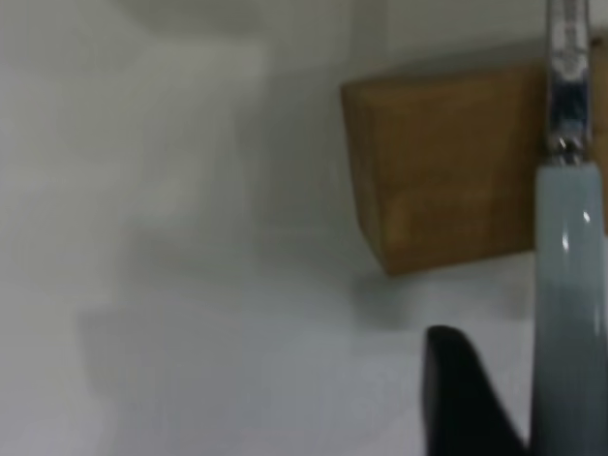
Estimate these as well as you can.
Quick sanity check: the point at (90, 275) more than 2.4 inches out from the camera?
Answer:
Yep.
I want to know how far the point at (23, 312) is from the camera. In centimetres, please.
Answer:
14.6 centimetres.
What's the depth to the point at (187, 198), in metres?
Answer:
0.144 metres.
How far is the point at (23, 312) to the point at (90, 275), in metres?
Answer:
0.018 metres.
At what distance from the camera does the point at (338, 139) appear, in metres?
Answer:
0.141 metres.
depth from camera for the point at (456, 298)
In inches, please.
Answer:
6.1 inches.
